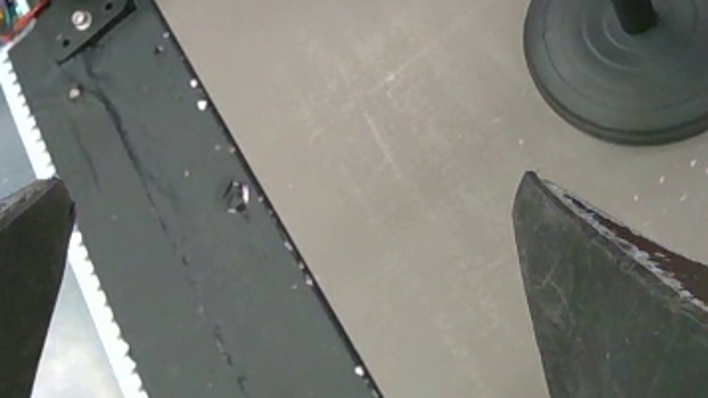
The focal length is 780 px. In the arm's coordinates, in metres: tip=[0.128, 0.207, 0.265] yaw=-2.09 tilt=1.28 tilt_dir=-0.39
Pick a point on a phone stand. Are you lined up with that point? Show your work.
Phone stand: pixel (651, 22)
Spot straight below the gripper: (518, 316)
Error right in the picture ~ 0.079 m
Error up in the picture ~ 0.128 m
Picture right, in the arm's axes = (cos(yaw), sin(yaw)) = (cos(-2.09), sin(-2.09)) = (-0.496, -0.868)
Picture up, in the arm's axes = (-sin(yaw), cos(yaw)) = (0.868, -0.496)
Move = error right * picture right + error up * picture up = 0.079 * (-0.496, -0.868) + 0.128 * (0.868, -0.496) = (0.072, -0.132) m
Target = tip + move = (0.128, 0.207) + (0.072, -0.132) = (0.200, 0.075) m
Length of the move = sqrt(0.072**2 + (-0.132)**2) = 0.150 m
Lined up (within 0.02 m)? 0.150 >= 0.02, so no
